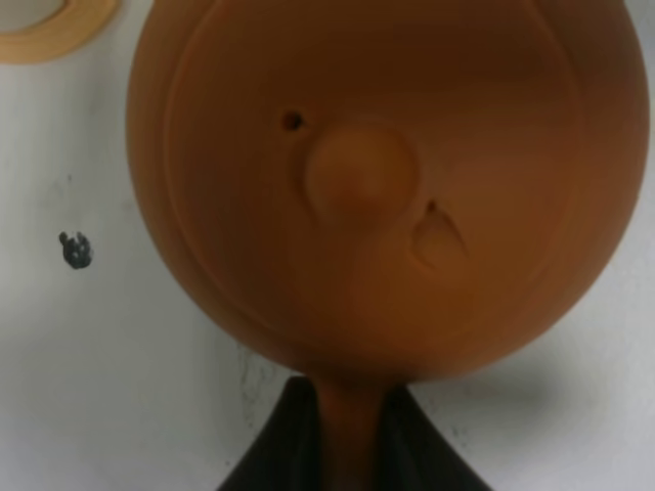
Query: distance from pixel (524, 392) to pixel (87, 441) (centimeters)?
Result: 12.7 centimetres
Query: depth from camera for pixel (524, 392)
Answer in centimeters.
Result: 15.9 centimetres
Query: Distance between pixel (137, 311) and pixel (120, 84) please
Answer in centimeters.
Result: 6.3 centimetres
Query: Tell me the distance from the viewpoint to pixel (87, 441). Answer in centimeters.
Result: 18.8 centimetres
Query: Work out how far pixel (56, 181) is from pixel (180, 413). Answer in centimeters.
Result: 7.6 centimetres
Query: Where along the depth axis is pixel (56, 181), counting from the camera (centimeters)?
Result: 17.9 centimetres
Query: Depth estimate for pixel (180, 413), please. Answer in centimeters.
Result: 18.1 centimetres
